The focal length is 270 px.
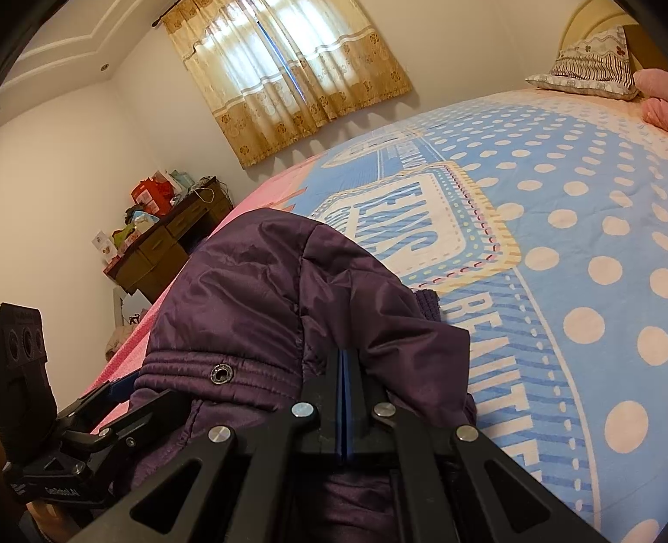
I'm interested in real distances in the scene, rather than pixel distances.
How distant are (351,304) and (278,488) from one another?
0.361 ft

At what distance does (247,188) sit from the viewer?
224.2 cm

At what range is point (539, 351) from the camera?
0.12 meters

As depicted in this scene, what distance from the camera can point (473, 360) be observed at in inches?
5.74

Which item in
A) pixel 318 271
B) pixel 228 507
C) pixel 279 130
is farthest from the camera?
pixel 279 130

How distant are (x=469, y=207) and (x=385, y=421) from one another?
0.897ft

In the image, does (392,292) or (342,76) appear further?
(342,76)

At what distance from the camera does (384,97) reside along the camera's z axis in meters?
1.59

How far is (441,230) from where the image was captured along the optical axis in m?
0.27

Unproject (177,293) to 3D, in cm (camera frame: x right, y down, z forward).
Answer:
(-12.6, 1.6, 19.0)

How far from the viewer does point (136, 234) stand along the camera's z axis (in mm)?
1385

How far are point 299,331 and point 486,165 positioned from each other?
365 millimetres

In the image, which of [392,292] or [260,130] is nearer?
[392,292]

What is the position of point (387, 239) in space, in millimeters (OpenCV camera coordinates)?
(63, -38, 309)

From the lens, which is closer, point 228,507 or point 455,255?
point 228,507

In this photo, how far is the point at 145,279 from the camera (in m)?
1.49

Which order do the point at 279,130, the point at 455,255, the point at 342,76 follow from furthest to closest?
the point at 279,130 → the point at 342,76 → the point at 455,255

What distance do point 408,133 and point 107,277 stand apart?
7.041 ft

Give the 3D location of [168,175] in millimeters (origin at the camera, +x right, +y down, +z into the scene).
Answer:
(-1492, -900, 1988)

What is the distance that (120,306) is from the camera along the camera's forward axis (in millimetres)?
1541

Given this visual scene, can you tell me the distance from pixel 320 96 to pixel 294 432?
2.06m

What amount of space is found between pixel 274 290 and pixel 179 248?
6.007 feet

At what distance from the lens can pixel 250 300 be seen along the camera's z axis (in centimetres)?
16.4
